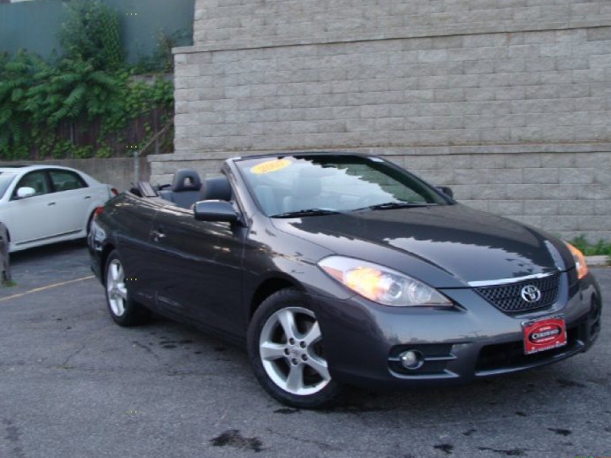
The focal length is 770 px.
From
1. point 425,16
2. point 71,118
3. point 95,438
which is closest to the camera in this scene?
point 95,438

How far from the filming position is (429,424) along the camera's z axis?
4162 millimetres

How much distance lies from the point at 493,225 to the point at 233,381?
1977mm

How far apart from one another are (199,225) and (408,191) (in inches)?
61.0

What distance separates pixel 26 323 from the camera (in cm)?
712

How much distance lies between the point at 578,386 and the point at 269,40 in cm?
883

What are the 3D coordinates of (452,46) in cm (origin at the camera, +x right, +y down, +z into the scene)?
(215, -268, 1132)

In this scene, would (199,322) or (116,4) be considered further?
(116,4)

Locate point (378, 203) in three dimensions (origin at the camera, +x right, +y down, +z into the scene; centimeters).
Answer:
(51, -17, 534)

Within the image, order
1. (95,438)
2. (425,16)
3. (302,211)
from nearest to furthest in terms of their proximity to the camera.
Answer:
(95,438) → (302,211) → (425,16)

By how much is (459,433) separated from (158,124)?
487 inches

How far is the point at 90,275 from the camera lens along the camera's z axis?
9.97 meters

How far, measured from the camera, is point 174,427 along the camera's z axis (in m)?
4.27

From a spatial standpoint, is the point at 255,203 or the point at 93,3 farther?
the point at 93,3

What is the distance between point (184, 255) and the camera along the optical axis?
18.1ft

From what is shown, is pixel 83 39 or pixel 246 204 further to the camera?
pixel 83 39

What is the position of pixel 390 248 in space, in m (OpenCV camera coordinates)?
(0.47, 0.11, 4.29)

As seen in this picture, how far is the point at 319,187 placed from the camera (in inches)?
212

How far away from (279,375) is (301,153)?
1.91 meters

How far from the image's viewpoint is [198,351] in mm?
5902

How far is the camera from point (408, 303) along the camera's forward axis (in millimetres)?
3989

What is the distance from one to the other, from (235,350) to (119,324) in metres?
1.44

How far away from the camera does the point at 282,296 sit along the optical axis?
4.46 m
